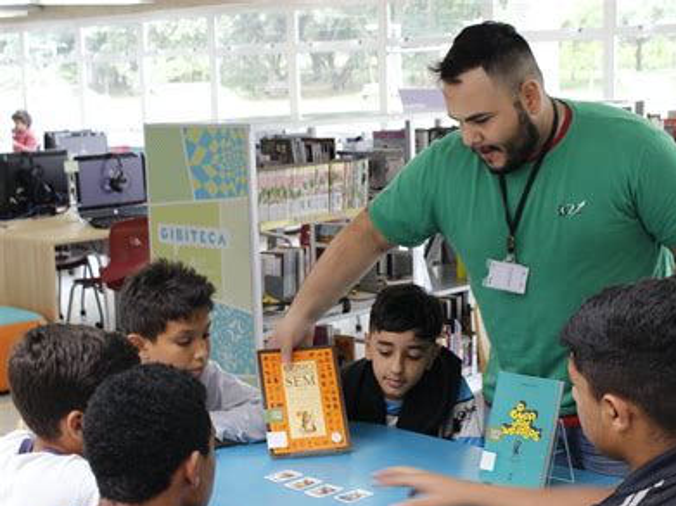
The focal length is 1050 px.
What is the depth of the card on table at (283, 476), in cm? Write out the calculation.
Endpoints: (268, 480), (299, 472)
Physical span ≈ 7.7 cm
Span in pixels = √((299 − 268)² + (480 − 472)²) = 32 px
Distance from the camera = focal length × physical span / span in pixels = 1050 × 7.7 / 32 = 252.7 cm
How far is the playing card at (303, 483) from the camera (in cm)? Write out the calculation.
Endpoints: (284, 485), (322, 481)
Physical span ≈ 9.1 cm
Span in pixels = √((322 − 284)² + (485 − 481)²) = 38 px
Distance from the camera = focal length × physical span / span in pixels = 1050 × 9.1 / 38 = 251.4 cm
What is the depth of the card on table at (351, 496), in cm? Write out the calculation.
Endpoints: (335, 499), (371, 492)
Physical span ≈ 8.4 cm
Span in pixels = √((371 − 335)² + (499 − 492)²) = 37 px
Distance from the camera = focal length × physical span / span in pixels = 1050 × 8.4 / 37 = 238.4 cm
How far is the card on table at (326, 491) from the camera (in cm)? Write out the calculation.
Endpoints: (305, 494), (340, 487)
Physical span ≈ 8.3 cm
Span in pixels = √((340 − 305)² + (494 − 487)²) = 36 px
Distance from the camera = focal length × physical span / span in pixels = 1050 × 8.3 / 36 = 242.1 cm
